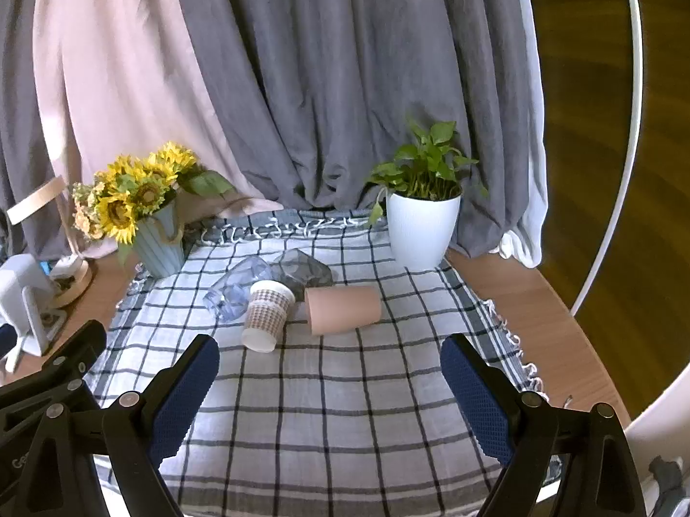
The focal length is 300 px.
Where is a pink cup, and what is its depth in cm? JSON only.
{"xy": [343, 309], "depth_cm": 41.6}
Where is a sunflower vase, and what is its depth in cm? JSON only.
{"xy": [161, 242], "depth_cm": 54.1}
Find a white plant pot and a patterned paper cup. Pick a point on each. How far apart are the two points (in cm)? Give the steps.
White plant pot: pixel (422, 229), depth: about 49.6 cm
Patterned paper cup: pixel (267, 317), depth: about 41.0 cm
Gap across the image: about 27.9 cm
Depth gap = 49.6 - 41.0 = 8.6 cm
Total distance = sqrt(gap across the image^2 + depth gap^2) = sqrt(27.9^2 + 8.6^2) = 29.2 cm
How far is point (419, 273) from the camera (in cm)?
54.7
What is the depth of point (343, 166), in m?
0.59
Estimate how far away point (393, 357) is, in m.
0.40
